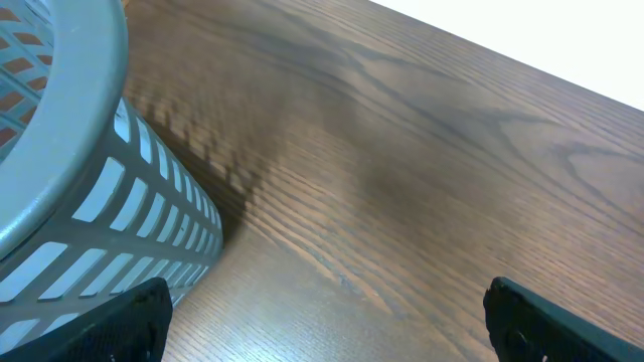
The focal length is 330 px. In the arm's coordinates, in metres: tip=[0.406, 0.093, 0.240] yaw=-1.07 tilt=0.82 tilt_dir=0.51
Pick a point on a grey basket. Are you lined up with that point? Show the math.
Grey basket: at (111, 222)
Going straight down, the gripper lands at: (324, 302)
Gap right in the image ≈ -0.095 m
Gap up in the image ≈ 0.031 m
Image right, in the arm's axes = (cos(yaw), sin(yaw)) = (cos(-1.07), sin(-1.07)) = (0.480, -0.877)
Image up, in the arm's axes = (-sin(yaw), cos(yaw)) = (0.877, 0.480)
Move = gap right × image right + gap up × image up = -0.095 × (0.480, -0.877) + 0.031 × (0.877, 0.480) = (-0.018, 0.098) m
New position = tip + move = (0.406, 0.093) + (-0.018, 0.098) = (0.388, 0.191) m
Length of the move = √((-0.018)² + 0.098²) = 0.100 m
Lined up (within 0.02 m)? 0.100 ≥ 0.02, so no
